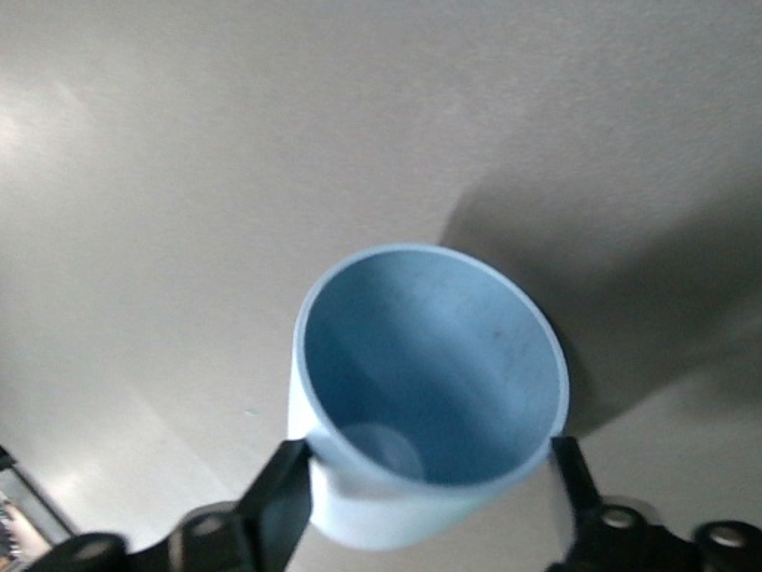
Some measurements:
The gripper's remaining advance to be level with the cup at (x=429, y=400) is 3.5 cm.
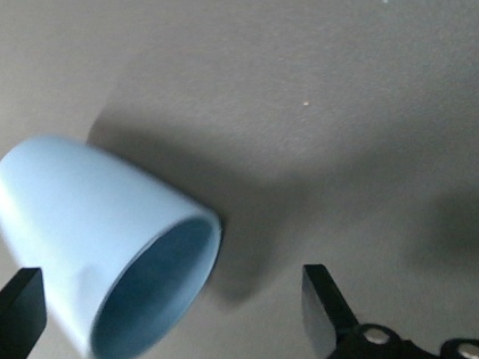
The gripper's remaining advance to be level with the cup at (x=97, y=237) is 1.6 cm.
